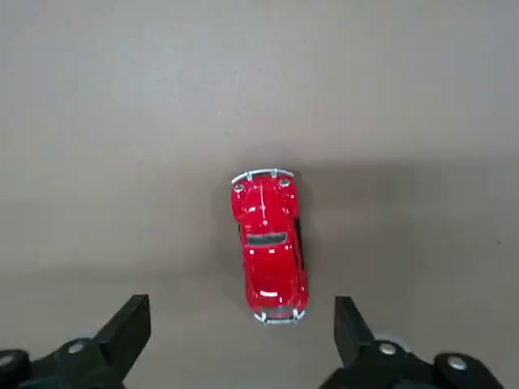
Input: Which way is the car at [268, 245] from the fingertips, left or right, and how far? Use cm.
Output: That's 1.2 cm right.
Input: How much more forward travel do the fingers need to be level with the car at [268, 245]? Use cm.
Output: Approx. 4.6 cm.
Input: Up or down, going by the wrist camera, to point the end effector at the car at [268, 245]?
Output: Move up in the image.
